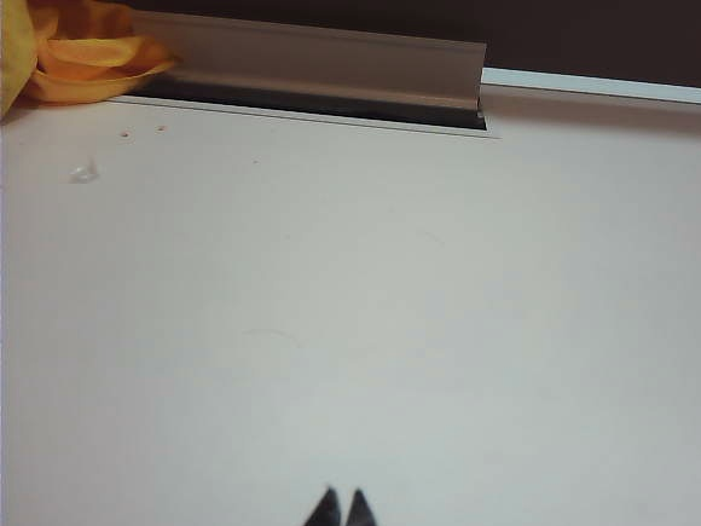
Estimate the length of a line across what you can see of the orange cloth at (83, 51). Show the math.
Actual size: about 12.2 cm
Edge pixels: (36, 51), (168, 51)
Size in pixels = 168 - 36 = 132 px
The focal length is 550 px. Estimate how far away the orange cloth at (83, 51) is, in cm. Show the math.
Distance from the camera = focal length * actual size / size in pixels = 550 * 12.2 / 132 = 50.8 cm
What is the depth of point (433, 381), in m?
0.27
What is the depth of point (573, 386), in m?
0.28
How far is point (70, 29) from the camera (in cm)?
54.1
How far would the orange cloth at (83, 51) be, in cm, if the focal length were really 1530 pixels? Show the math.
Distance from the camera = focal length * actual size / size in pixels = 1530 * 12.2 / 132 = 141.4 cm
